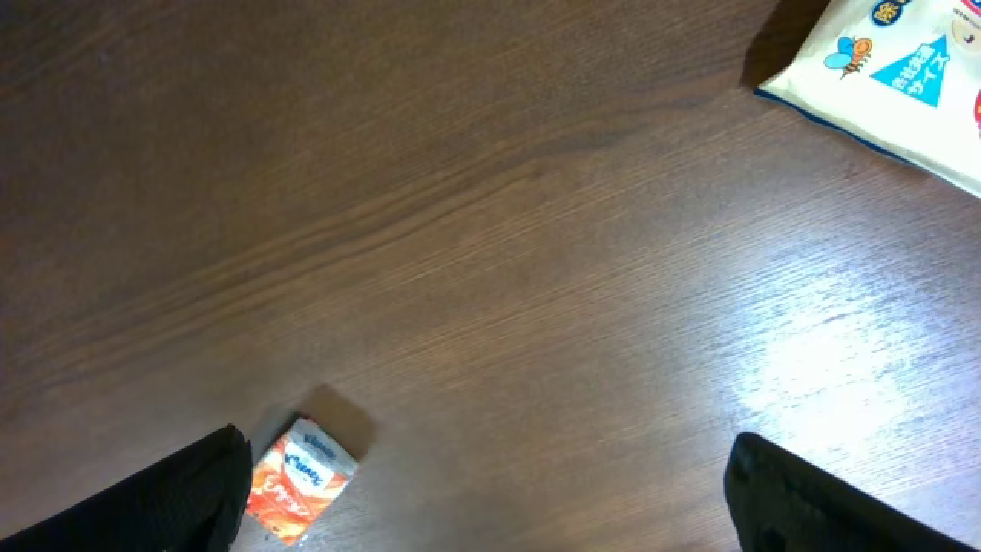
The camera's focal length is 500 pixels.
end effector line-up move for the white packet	right 19.3 cm, then up 5.9 cm
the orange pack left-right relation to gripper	left
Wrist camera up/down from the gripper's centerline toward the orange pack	down
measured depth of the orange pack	33.6 cm
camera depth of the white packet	23.8 cm
